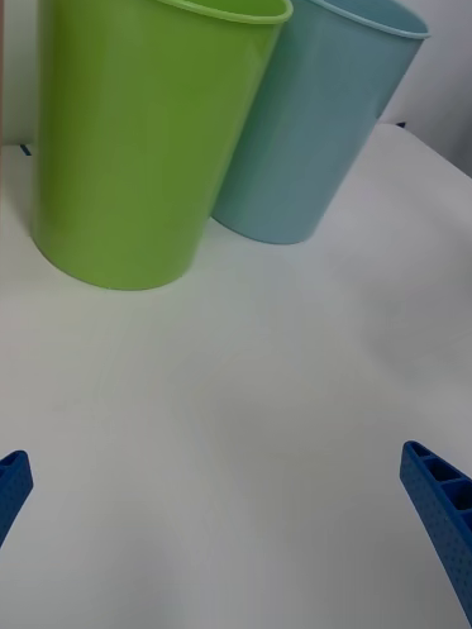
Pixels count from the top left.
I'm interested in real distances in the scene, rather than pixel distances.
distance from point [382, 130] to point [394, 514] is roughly 703 mm
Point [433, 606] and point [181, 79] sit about 360 mm from each other.
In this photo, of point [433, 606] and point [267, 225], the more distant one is point [267, 225].
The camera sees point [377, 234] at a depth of 600 mm.
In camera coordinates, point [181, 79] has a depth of 284 mm.
